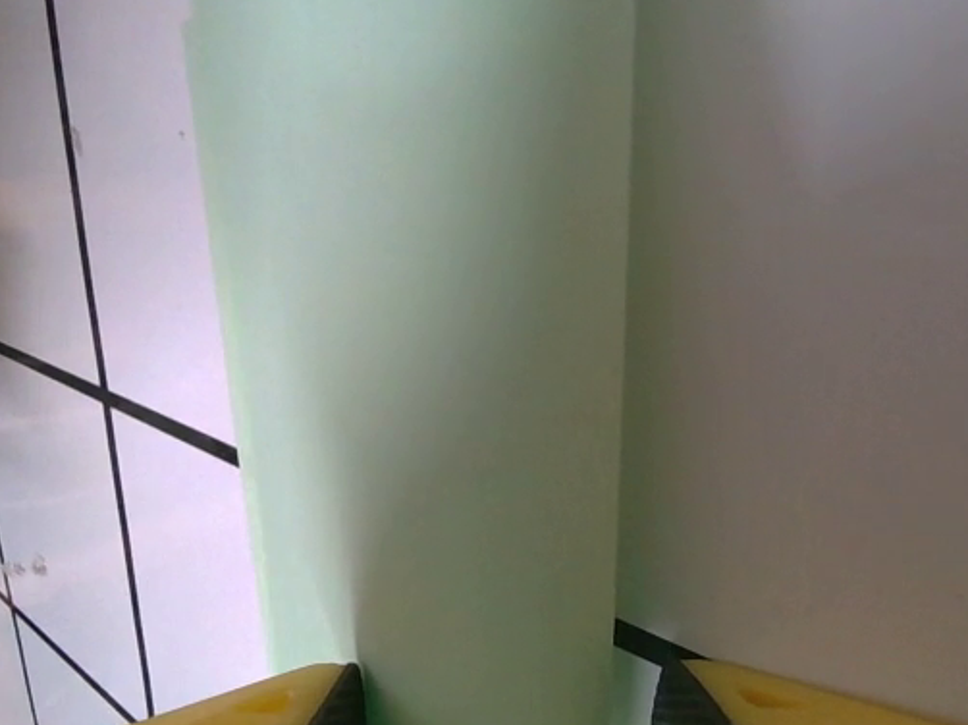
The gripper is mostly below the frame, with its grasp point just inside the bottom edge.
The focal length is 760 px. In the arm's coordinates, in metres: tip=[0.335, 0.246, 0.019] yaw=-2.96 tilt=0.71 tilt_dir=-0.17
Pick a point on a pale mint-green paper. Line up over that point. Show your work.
Pale mint-green paper: pixel (413, 110)
Going straight down, the gripper lands at: (537, 685)
Gap right in the image ≈ -0.017 m
Gap up in the image ≈ 0.069 m
Image right, in the arm's axes = (cos(yaw), sin(yaw)) = (cos(-2.96), sin(-2.96)) = (-0.984, -0.181)
Image up, in the arm's axes = (-sin(yaw), cos(yaw)) = (0.181, -0.984)
Move = gap right × image right + gap up × image up = -0.017 × (-0.984, -0.181) + 0.069 × (0.181, -0.984) = (0.029, -0.065) m
New position = tip + move = (0.335, 0.246) + (0.029, -0.065) = (0.364, 0.181) m
Length of the move = √(0.029² + (-0.065)²) = 0.071 m
Lined up before moving (within 0.02 m)? 0.071 ≥ 0.02, so no
